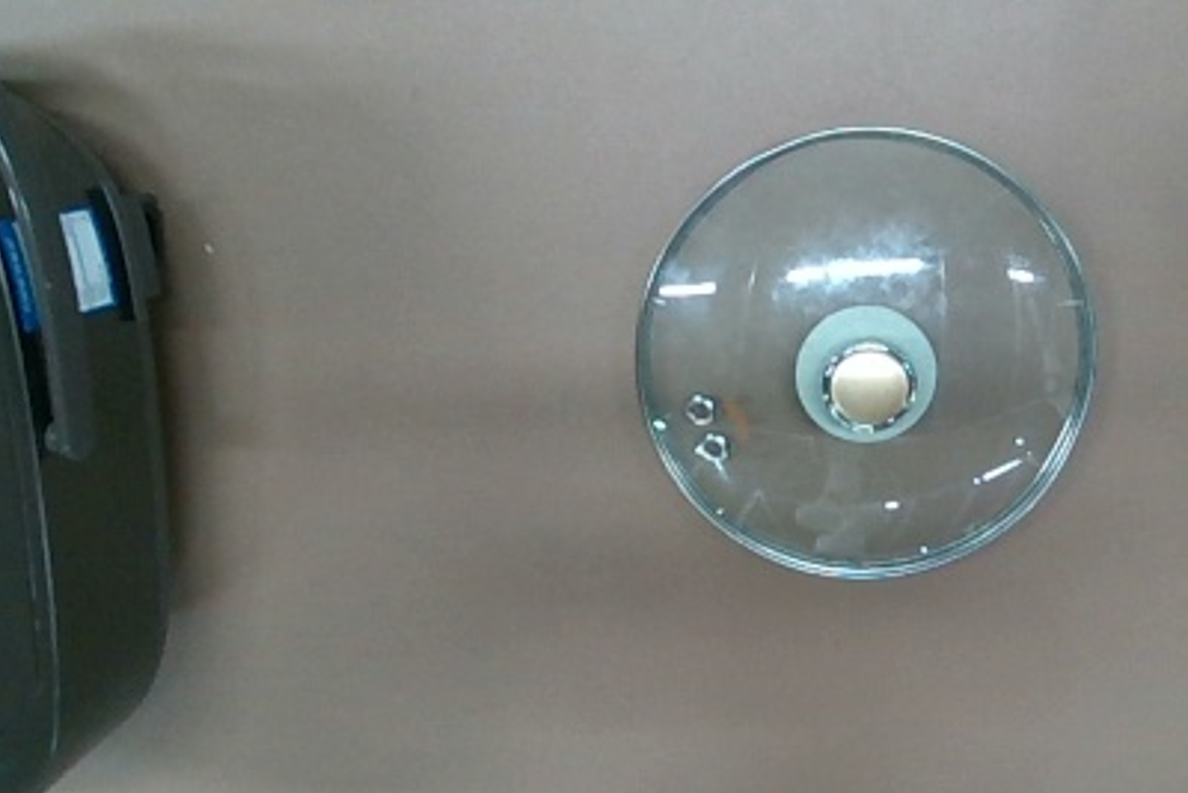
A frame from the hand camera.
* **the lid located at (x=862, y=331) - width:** 9 inches
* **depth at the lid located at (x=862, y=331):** 22 inches
